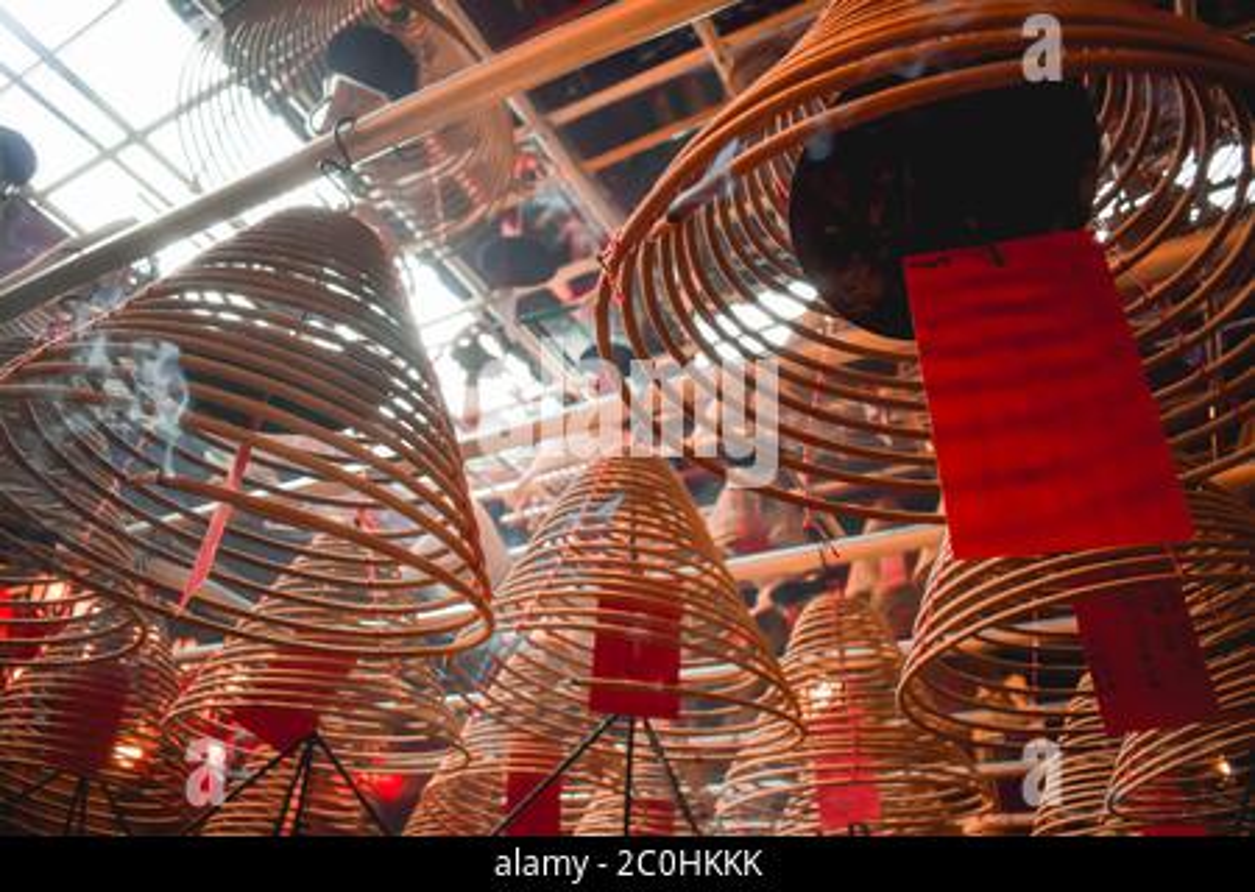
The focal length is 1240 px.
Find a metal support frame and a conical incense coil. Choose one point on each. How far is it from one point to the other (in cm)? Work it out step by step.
Metal support frame: pixel (294, 787), depth ≈ 229.9 cm
Conical incense coil: pixel (631, 623), depth ≈ 245.9 cm
Gap in the image plane ≈ 68.8 cm
Depth gap = 245.9 - 229.9 = 16.0 cm
Distance = √(gap in the image plane² + depth gap²) = √(68.8² + 16.0²) = 70.6 cm
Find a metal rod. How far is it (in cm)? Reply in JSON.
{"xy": [241, 790], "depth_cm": 254.1}
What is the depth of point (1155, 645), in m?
1.671
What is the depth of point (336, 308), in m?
1.768
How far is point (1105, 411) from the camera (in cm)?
135.6
